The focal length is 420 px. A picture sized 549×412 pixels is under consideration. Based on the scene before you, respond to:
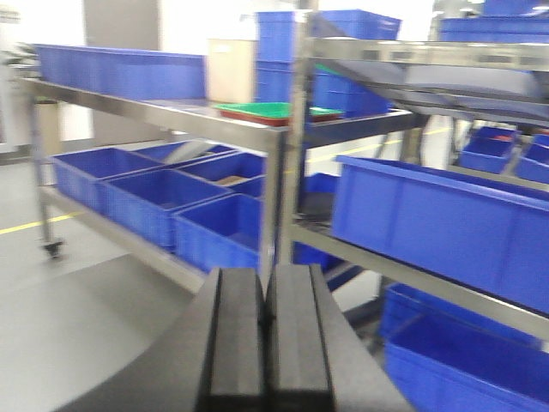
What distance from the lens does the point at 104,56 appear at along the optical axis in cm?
144.5

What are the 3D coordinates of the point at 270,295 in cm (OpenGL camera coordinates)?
(0.1, -2.7, -10.4)

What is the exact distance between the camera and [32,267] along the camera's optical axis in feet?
6.729

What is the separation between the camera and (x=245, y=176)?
214.8 centimetres

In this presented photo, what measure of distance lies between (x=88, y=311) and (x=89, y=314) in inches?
0.92

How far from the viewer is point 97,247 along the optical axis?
227.5 cm

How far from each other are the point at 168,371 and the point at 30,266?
91.13 inches

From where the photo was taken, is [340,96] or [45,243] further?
[45,243]

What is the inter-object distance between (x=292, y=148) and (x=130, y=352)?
3.394 ft

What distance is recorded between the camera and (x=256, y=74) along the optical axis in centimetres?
151.3

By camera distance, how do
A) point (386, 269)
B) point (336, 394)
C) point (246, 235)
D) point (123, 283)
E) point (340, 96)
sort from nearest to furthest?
point (336, 394)
point (386, 269)
point (340, 96)
point (246, 235)
point (123, 283)

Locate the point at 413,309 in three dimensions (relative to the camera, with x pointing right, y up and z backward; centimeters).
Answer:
(42.5, -36.0, -123.9)

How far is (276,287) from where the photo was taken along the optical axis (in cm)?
10.2

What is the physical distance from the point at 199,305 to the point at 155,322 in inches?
67.53

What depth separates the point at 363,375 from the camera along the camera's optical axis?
0.242 ft

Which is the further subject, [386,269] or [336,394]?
[386,269]

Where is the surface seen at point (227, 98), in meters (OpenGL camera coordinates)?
(-0.150, 0.334, -1.605)

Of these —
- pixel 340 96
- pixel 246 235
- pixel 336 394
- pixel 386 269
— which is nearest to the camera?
pixel 336 394

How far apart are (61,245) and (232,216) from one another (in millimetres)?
1220

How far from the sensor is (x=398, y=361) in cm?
100.3

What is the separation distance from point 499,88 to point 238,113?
1.958 ft

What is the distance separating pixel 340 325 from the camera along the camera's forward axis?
0.091 metres

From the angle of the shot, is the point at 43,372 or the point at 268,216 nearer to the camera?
the point at 268,216
